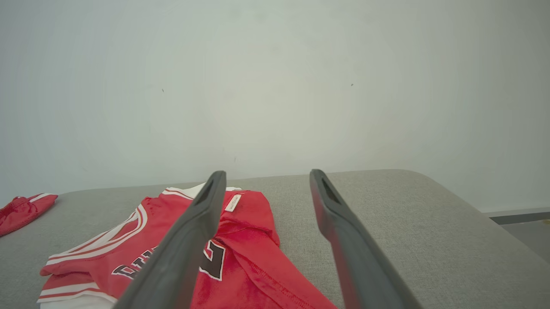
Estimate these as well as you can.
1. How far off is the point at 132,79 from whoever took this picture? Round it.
65 cm.
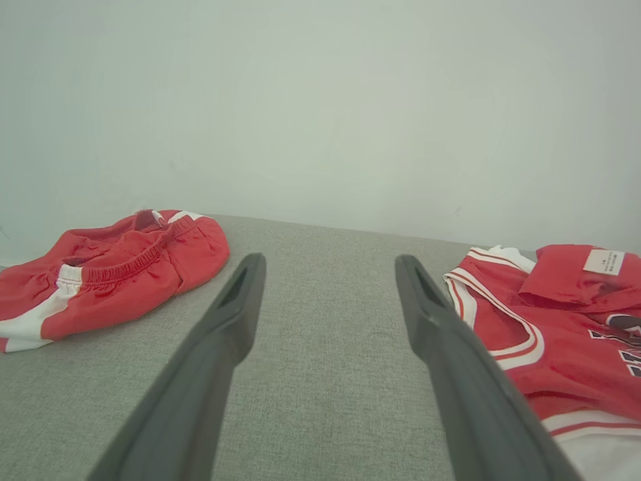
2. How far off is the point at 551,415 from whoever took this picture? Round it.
22 cm.
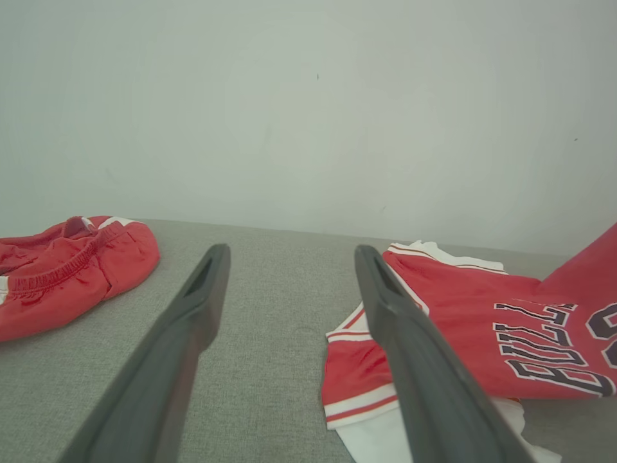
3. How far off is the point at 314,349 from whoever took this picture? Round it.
28 cm.
